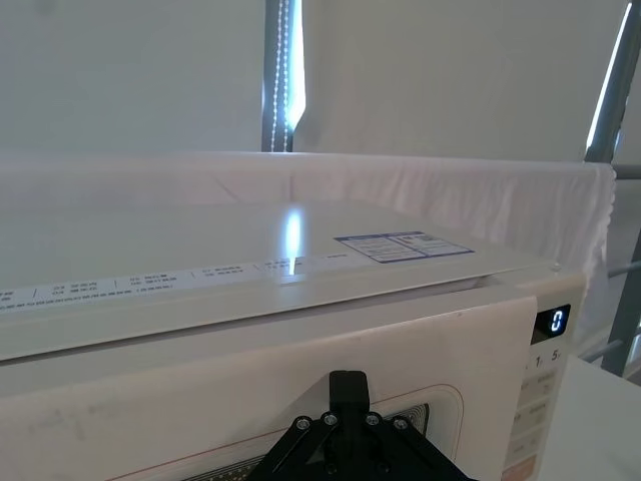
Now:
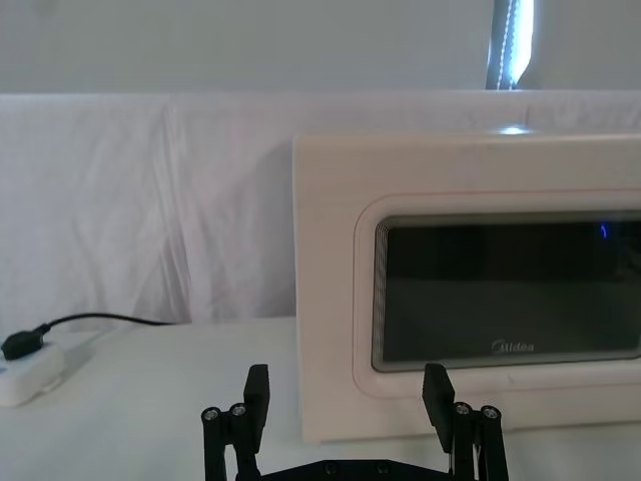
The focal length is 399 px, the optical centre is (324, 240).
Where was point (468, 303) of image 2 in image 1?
out of view
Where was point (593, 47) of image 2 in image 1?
[362, 100]
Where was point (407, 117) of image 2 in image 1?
[137, 190]
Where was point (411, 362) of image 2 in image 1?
out of view
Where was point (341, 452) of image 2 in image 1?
out of view
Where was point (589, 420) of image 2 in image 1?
out of view
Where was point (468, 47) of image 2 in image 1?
[238, 89]
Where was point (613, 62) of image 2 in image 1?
[380, 116]
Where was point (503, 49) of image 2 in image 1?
[275, 95]
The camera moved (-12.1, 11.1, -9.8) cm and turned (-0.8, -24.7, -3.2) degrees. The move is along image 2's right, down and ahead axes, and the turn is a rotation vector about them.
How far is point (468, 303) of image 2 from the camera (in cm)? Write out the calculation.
In image 1: out of view, so can't triangulate
Estimated depth ≈ 29.4 cm
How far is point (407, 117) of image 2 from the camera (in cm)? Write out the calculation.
In image 1: (137, 190)
Lens distortion: small
Corrected for the turn = (137, 190) rotated by (0.8, 24.7, 3.2) degrees = (324, 184)
Disparity in x = 324 − 407 = -83 px
Pixels from centre = 324 − 324 = 0 px
Depth = (focal length × move right − pixels from centre × move ahead) / disparity = (399 × (-12.1) − 0 × (-9.8)) / (-83) = (-4827.9 − 0) / (-83) = -4827.9 / (-83) = 58.2 cm
